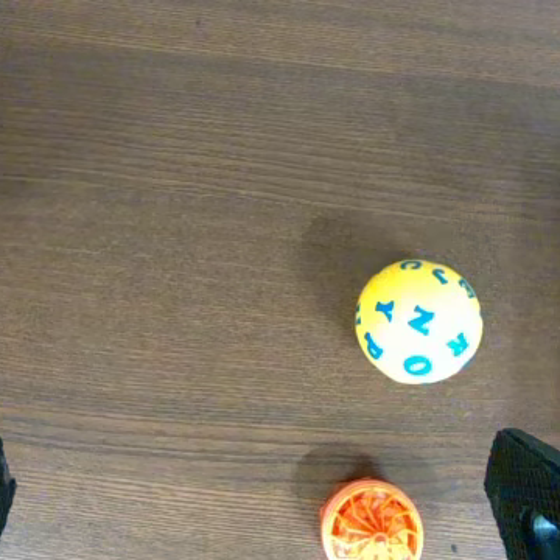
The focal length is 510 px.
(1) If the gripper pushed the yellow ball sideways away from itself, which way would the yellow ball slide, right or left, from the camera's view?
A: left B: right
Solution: B
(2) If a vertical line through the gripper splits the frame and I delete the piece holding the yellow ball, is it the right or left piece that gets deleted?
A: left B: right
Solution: B
